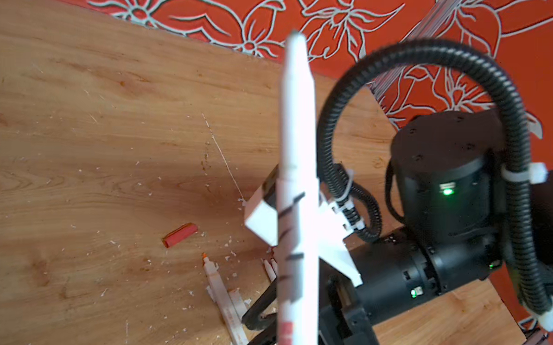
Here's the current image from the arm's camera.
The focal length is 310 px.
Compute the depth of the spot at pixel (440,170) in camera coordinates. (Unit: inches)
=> Approximately 6.7 inches.
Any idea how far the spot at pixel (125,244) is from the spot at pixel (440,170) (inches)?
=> About 12.7 inches.
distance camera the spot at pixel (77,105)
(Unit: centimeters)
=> About 43.0 centimeters.
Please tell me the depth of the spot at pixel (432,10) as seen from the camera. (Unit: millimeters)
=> About 853 millimeters.
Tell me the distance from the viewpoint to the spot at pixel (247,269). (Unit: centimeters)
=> 40.0 centimeters, roughly.
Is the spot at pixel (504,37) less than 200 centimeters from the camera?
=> yes
